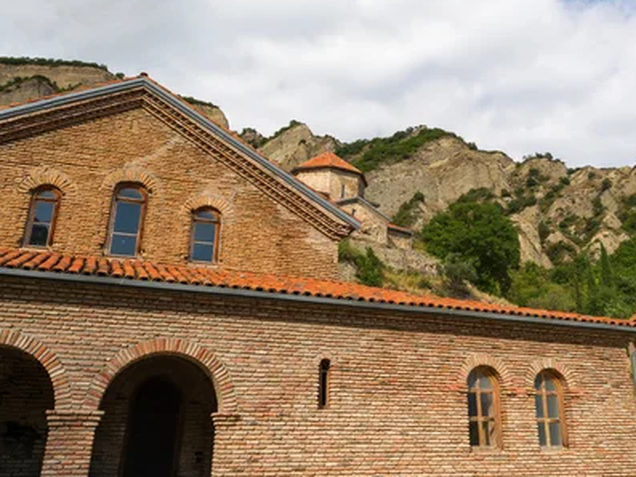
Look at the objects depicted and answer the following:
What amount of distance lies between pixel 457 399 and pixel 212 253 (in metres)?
6.17

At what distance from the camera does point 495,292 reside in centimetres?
5116

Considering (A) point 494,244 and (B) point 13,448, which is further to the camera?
(A) point 494,244

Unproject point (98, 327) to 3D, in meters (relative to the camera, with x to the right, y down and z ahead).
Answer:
(-3.47, 1.40, 8.90)

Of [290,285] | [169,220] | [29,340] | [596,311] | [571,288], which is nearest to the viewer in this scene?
[29,340]

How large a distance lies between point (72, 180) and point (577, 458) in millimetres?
12125

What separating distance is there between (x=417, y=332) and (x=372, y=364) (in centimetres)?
114

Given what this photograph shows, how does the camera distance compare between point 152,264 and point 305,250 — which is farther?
point 305,250

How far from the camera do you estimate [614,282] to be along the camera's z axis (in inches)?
2075

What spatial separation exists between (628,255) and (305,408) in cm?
7411

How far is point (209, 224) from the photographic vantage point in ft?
41.5

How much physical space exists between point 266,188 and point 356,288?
3.47 meters

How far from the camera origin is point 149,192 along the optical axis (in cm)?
1242

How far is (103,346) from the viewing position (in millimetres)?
8867

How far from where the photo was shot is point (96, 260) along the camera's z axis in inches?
423

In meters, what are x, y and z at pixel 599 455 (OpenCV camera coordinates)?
(5.85, 4.49, 10.88)

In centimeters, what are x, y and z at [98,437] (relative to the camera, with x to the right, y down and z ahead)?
(-416, 380, 1078)

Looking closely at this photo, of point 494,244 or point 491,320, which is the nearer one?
point 491,320

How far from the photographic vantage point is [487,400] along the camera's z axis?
10.8m

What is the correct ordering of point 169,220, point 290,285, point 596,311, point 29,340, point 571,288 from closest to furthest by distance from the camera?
1. point 29,340
2. point 290,285
3. point 169,220
4. point 596,311
5. point 571,288

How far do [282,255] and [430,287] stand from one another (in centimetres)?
3343

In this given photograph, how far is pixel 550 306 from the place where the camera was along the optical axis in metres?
50.9

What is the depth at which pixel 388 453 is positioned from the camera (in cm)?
964
